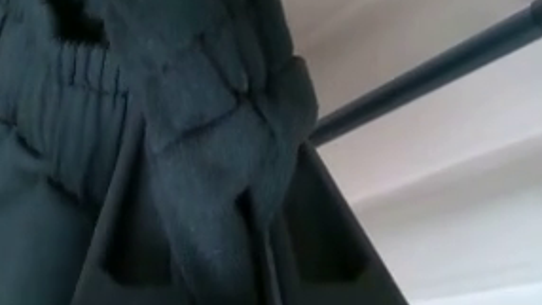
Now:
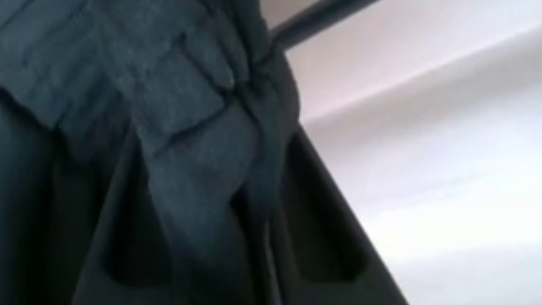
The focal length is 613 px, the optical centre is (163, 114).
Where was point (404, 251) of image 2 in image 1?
out of view
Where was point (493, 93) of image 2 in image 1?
[528, 185]
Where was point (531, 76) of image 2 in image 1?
out of view
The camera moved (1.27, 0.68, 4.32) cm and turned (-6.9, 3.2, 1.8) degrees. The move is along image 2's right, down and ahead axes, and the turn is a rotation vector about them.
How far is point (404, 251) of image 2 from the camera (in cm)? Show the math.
Same point in image 1: out of view, so can't triangulate
Depth by eye ≈ 77.2 cm
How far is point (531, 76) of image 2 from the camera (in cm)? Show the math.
Same point in image 1: out of view, so can't triangulate
Depth by eye ≈ 57.0 cm
